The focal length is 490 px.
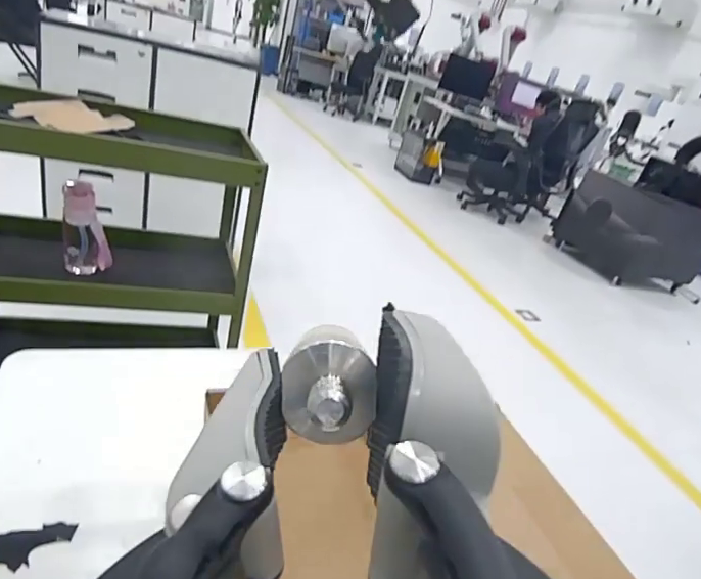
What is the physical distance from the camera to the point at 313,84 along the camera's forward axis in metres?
6.095

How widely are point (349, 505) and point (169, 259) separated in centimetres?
97.2

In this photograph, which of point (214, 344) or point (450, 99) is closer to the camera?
point (214, 344)

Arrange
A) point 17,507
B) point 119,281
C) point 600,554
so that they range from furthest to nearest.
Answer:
point 119,281 → point 600,554 → point 17,507

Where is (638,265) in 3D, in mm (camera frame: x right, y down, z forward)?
(1840, -158, 3129)

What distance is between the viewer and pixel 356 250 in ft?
8.879

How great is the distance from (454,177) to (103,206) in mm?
3387

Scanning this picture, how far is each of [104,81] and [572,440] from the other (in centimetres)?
201.8

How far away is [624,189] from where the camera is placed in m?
3.203

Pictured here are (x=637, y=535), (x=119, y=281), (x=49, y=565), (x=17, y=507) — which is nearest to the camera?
(x=49, y=565)

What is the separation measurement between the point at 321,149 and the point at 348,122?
1.805 m

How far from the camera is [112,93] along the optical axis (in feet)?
5.659

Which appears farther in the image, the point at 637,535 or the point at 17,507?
the point at 637,535

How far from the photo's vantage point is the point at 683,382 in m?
2.205

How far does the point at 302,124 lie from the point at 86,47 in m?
3.806

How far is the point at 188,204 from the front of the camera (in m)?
1.999

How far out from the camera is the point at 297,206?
10.188ft

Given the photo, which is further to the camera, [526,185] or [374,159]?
[374,159]

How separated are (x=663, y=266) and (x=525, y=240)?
91.4 centimetres

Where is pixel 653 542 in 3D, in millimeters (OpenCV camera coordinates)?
(874, 723, 1293)

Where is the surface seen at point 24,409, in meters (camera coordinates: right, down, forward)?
(-0.386, 0.139, 0.549)

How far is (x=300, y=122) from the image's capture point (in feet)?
17.673

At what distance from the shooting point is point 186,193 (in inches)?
77.99
